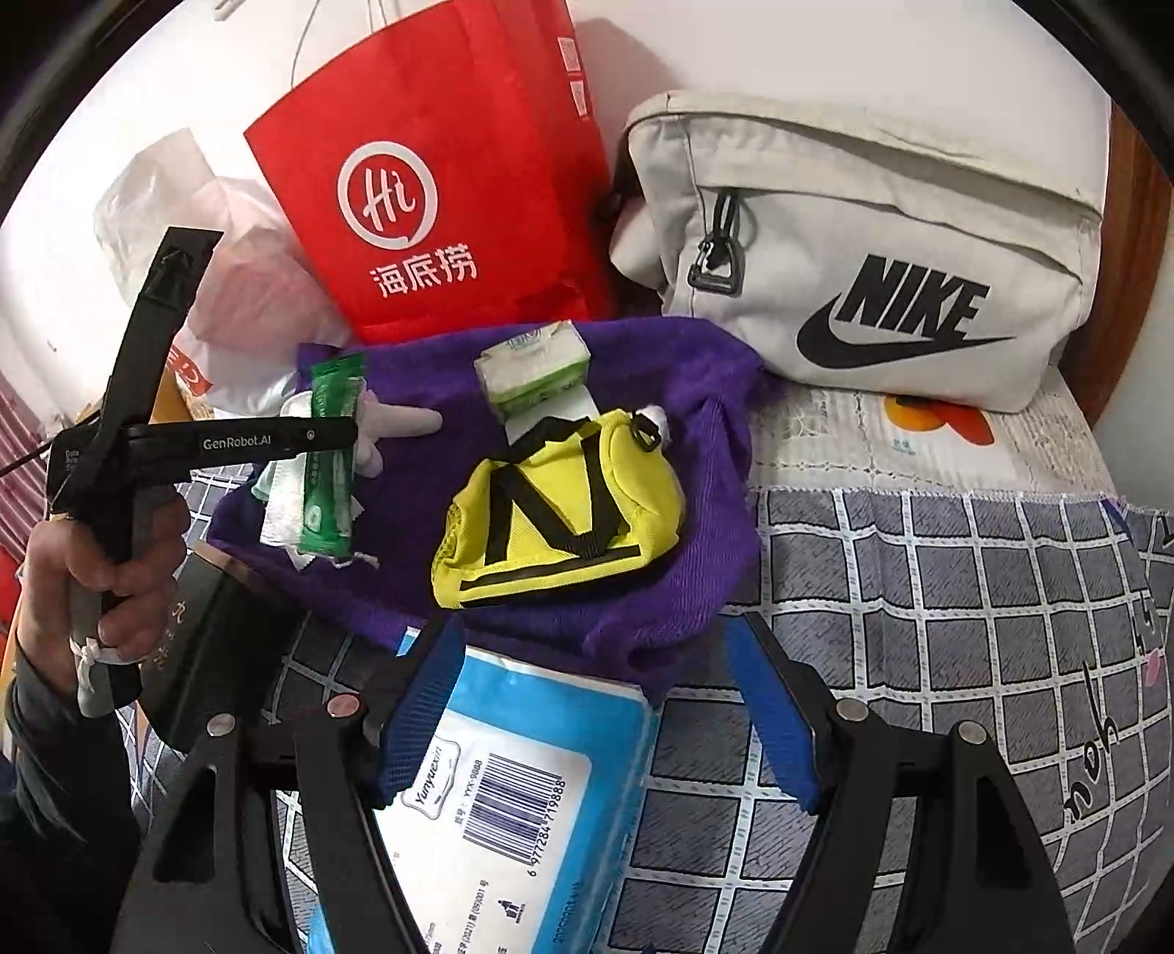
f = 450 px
Suppose two grippers wait at opposite side edges of the image. Which one, left or right, has the longer reach to the sachet at 329,470?
Answer:
right
Suppose the blue wipes pack at 507,800 stays put and the sachet at 329,470 gets nudged toward it. Seen from the camera, does the sachet at 329,470 slide left or right?
Answer:
right
In a depth visualization where nearer surfaces are drawn brighter, which would appear darker, the blue wipes pack at 507,800 or the sachet at 329,470?
Answer:
the sachet
Would a line sliding down from the top of the photo reach the blue wipes pack at 507,800 before the tissue pack at 531,362?
Answer:
no
